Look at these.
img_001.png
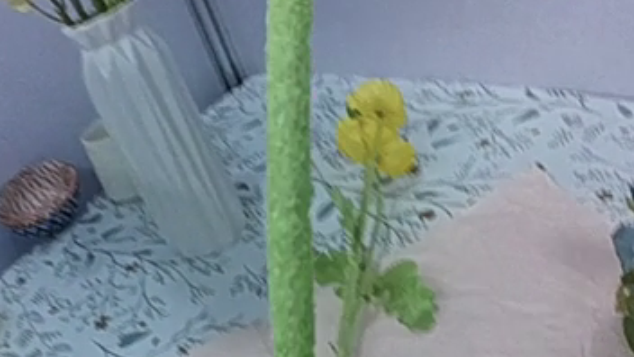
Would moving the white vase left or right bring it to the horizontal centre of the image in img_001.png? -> right
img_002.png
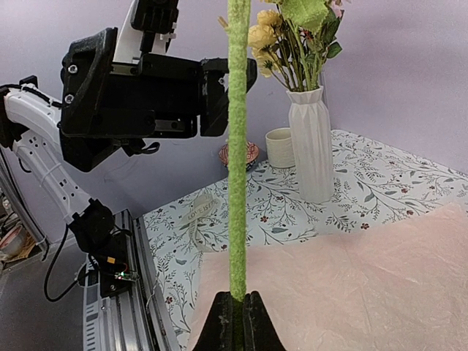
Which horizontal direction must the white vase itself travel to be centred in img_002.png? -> left
